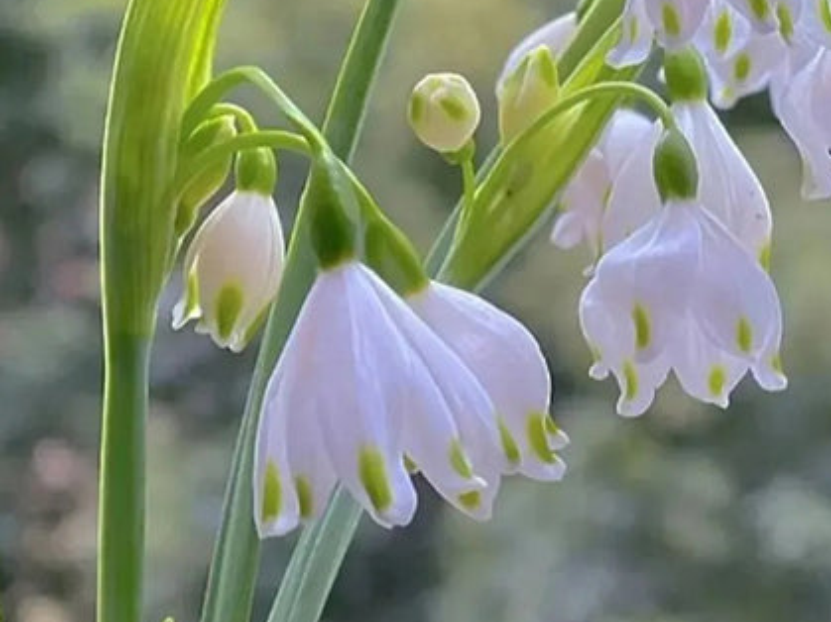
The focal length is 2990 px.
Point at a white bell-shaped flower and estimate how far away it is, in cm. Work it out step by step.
Pixel: (369, 411)
Edges: (322, 272), (407, 521)
Span in pixels = √((407 - 322)² + (521 - 272)²) = 263 px
Real span ≈ 2.1 cm
Distance = focal length · real span / span in pixels = 2990 · 2.1 / 263 = 23.9 cm
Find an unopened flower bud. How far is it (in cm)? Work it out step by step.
Pixel: (233, 268)
Edges: (213, 339), (256, 193)
Span in pixels = √((256 - 213)² + (339 - 193)²) = 152 px
Real span ≈ 1.4 cm
Distance = focal length · real span / span in pixels = 2990 · 1.4 / 152 = 27.5 cm
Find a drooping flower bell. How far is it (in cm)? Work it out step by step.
Pixel: (681, 300)
Edges: (667, 135), (691, 395)
Span in pixels = √((691 - 667)² + (395 - 135)²) = 261 px
Real span ≈ 2.2 cm
Distance = focal length · real span / span in pixels = 2990 · 2.2 / 261 = 25.2 cm
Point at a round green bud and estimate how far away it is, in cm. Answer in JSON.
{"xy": [445, 111], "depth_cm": 27.3}
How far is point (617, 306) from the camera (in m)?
0.25
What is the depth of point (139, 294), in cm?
25.9
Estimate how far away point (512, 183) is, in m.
0.27
